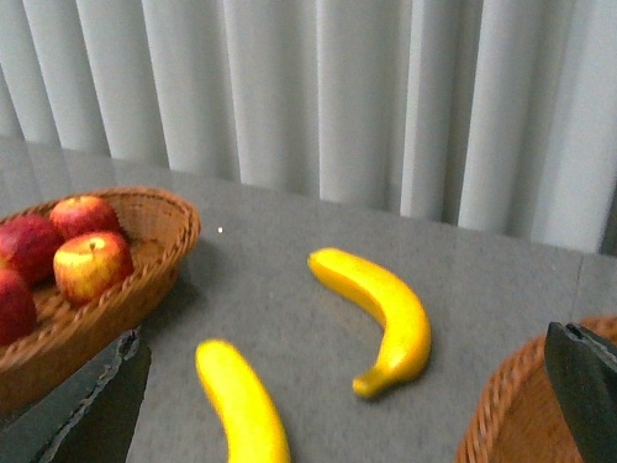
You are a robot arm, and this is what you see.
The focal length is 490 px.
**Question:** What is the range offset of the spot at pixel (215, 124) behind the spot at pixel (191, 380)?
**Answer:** Approximately 0.396 m.

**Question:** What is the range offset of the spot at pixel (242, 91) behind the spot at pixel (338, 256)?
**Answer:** Approximately 0.230 m.

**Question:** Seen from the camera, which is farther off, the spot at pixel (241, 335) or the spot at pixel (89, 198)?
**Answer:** The spot at pixel (89, 198).

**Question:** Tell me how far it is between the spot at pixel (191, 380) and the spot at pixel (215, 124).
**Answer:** Approximately 0.490 m.

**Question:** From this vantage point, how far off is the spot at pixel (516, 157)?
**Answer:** Approximately 0.573 m.

